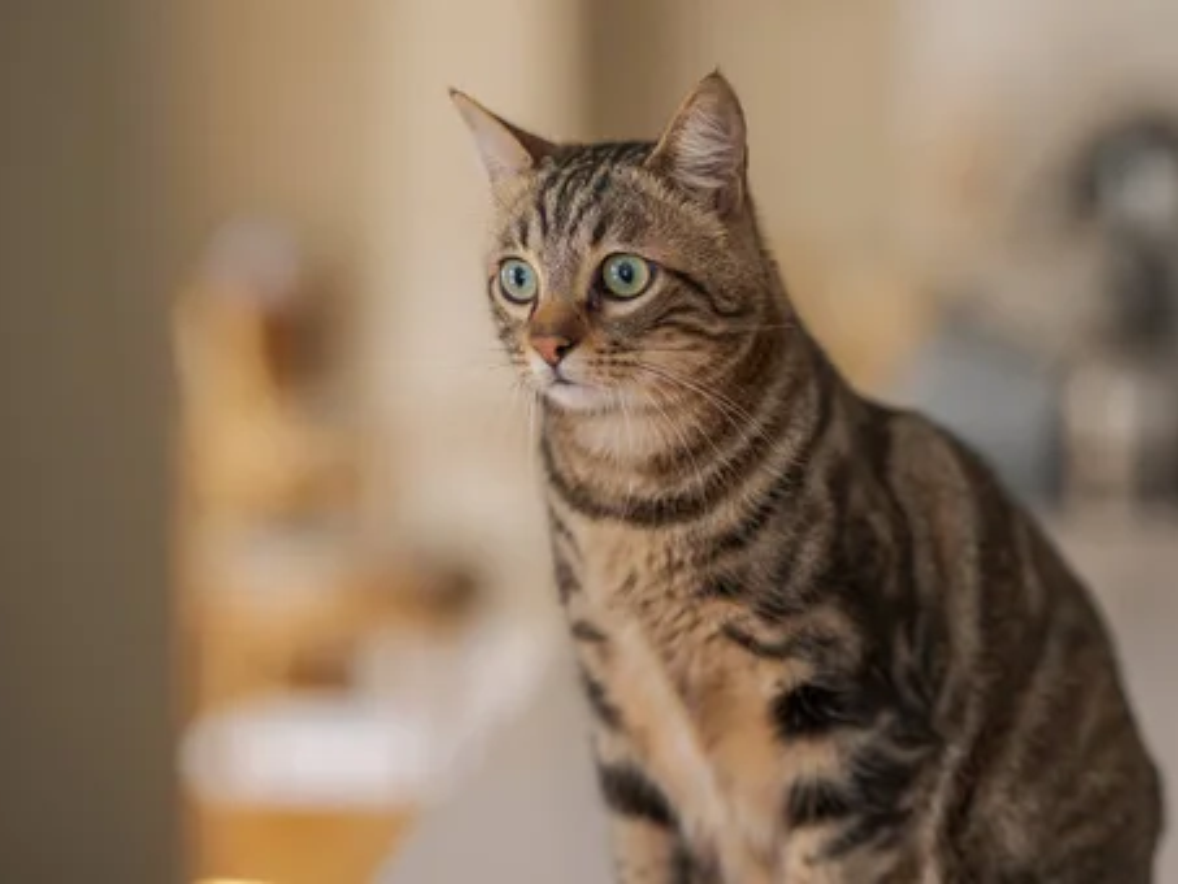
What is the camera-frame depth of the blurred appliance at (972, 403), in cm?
264.4
